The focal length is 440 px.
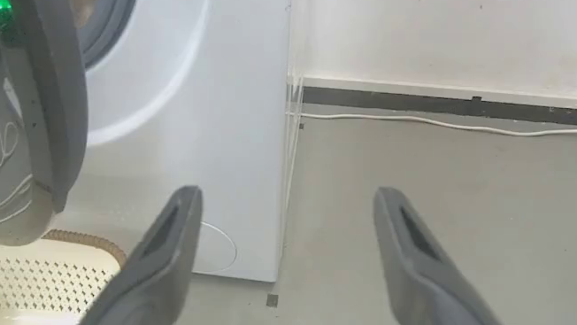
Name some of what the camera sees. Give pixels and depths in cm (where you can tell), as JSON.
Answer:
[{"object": "white machine", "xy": [216, 81], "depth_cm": 42.0}, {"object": "door", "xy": [20, 81]}]

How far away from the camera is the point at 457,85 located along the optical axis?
987 mm

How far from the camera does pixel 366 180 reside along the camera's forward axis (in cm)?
84.7

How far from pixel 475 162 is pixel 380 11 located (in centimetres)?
36.8

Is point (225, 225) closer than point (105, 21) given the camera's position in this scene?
No

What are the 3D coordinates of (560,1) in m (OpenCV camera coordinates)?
(0.533, -0.316, 0.862)

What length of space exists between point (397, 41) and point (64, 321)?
80.8cm

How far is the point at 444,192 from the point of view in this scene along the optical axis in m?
0.828

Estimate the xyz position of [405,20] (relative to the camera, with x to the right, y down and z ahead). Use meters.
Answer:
(0.242, -0.293, 0.914)

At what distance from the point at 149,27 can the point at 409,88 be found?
2.346 ft

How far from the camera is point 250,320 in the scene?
0.605 meters

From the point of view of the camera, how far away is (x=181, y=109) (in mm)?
444

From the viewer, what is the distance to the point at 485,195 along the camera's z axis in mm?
827

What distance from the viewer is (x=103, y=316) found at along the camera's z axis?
7.3 centimetres

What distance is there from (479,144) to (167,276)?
96.9 centimetres

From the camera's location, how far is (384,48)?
95.5 cm

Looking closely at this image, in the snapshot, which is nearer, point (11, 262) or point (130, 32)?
point (130, 32)

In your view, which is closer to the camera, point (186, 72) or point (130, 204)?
point (186, 72)
